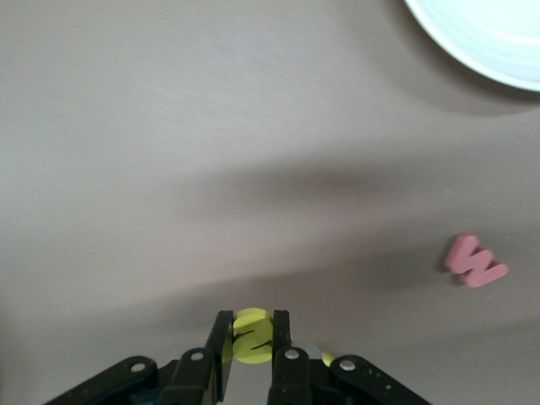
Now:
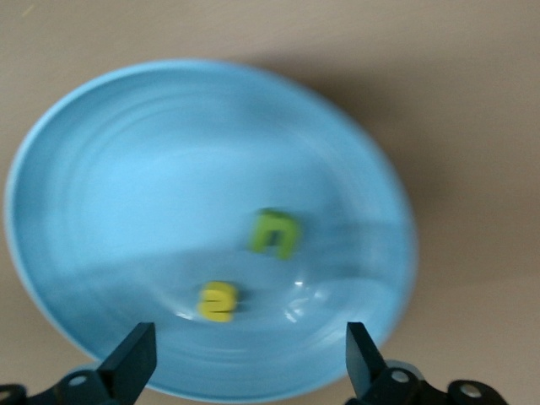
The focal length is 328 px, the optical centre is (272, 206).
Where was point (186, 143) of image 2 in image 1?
out of view
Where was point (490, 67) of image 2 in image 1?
[0, 249]
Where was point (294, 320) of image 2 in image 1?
out of view
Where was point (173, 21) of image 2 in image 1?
out of view
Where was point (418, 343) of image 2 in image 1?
out of view
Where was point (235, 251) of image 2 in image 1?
out of view
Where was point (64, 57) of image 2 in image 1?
out of view
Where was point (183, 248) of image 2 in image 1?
out of view
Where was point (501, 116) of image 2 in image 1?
[20, 278]
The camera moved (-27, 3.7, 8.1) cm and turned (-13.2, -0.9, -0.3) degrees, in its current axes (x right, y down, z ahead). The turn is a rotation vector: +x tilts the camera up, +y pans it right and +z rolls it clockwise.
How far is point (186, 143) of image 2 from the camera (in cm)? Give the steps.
In image 1: out of view, so can't triangulate
Depth by eye ~ 15.5 cm
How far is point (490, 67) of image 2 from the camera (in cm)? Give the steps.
In image 1: (0, 249)
Lens distortion: small
Corrected for the turn = (0, 249) rotated by (13.2, 0.9, 0.3) degrees = (9, 172)
Disparity in x = 9 - 490 = -481 px
Pixels from centre = 9 - 272 = -263 px
Depth = (focal length * move right - pixels from centre * move ahead) / disparity = (328 * (-27) - (-263) * 8.1) / (-481) = (-8856 - (-2130.3)) / (-481) = -6725.7 / (-481) = 14.0 cm
